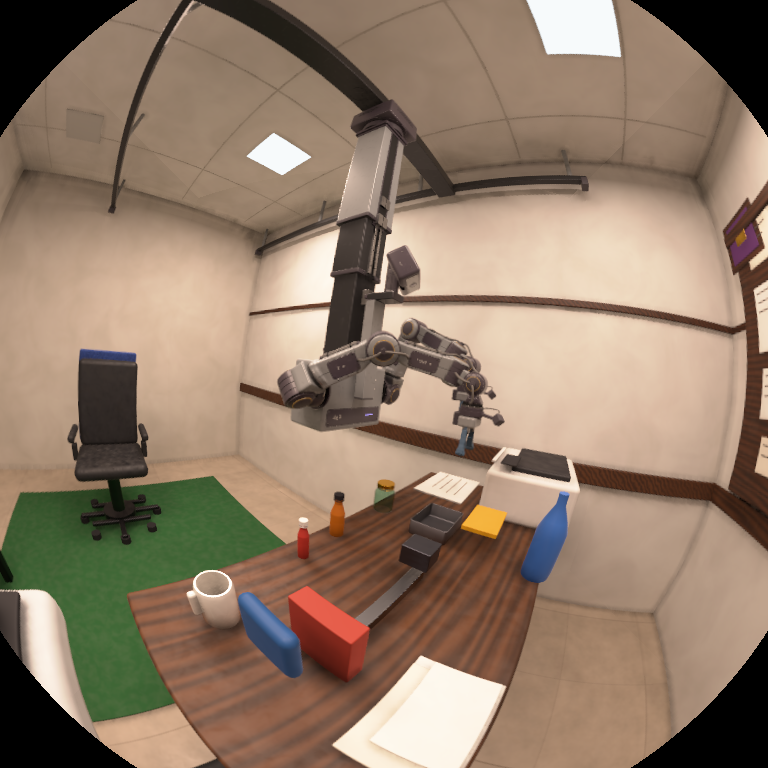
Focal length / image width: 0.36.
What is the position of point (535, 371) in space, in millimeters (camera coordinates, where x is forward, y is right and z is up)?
(1269, 779, 64)

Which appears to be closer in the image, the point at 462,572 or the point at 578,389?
the point at 462,572

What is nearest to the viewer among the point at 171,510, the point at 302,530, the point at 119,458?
the point at 302,530

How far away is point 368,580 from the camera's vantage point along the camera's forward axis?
0.507 metres

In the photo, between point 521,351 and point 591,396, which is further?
point 521,351

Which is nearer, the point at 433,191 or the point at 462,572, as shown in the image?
the point at 462,572

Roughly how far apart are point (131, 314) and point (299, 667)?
9.559ft

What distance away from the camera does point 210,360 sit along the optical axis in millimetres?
2551

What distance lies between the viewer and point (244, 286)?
274.3 centimetres

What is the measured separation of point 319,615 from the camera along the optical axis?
0.880 ft

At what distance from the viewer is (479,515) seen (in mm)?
695

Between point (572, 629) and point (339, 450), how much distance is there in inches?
77.76

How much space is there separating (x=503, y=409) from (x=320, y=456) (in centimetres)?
144.0

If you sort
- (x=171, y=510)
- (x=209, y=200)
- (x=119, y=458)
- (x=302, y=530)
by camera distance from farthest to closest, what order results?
(x=209, y=200), (x=171, y=510), (x=119, y=458), (x=302, y=530)

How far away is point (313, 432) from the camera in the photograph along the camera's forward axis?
2.167m

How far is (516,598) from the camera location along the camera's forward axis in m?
0.438

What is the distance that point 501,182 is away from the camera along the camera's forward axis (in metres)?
1.223

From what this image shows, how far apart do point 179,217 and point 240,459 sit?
2.767 metres

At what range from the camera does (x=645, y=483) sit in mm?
863

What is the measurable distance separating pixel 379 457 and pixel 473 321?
1050 mm

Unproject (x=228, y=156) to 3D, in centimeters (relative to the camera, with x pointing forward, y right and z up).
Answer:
(133.4, -117.5, 171.9)

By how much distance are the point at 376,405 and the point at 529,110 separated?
1.736m

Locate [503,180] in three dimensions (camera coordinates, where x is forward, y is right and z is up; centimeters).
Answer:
(121.3, 71.0, 120.8)
